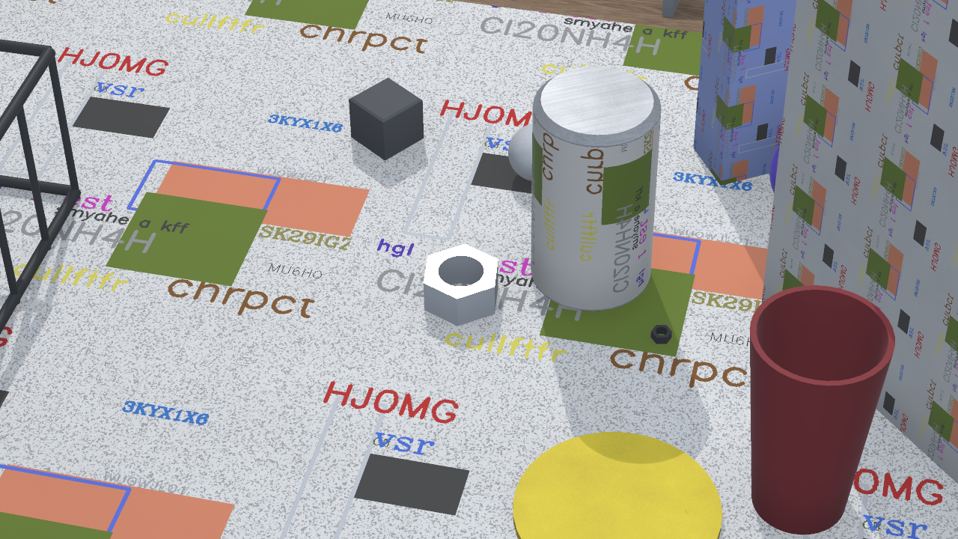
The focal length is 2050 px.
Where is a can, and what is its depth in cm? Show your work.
Pixel: (593, 187)
Endpoints: (584, 310), (599, 66)
Size in pixels = √((599 - 584)² + (310 - 66)²) = 244 px
Actual size ≈ 13.2 cm
Distance from the camera = focal length × actual size / size in pixels = 2050 × 13.2 / 244 = 110.9 cm
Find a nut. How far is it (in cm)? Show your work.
Pixel: (458, 272)
Endpoints: (423, 285), (498, 285)
Size in pixels = 498 - 423 = 75 px
Actual size ≈ 4.0 cm
Distance from the camera = focal length × actual size / size in pixels = 2050 × 4.0 / 75 = 109.3 cm
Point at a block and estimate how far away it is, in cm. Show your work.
Pixel: (386, 118)
Endpoints: (369, 87), (404, 149)
Size in pixels = √((404 - 369)² + (149 - 87)²) = 71 px
Actual size ≈ 4.2 cm
Distance from the camera = focal length × actual size / size in pixels = 2050 × 4.2 / 71 = 121.3 cm
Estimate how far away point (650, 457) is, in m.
1.026
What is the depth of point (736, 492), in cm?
101.3
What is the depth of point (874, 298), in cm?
101.7
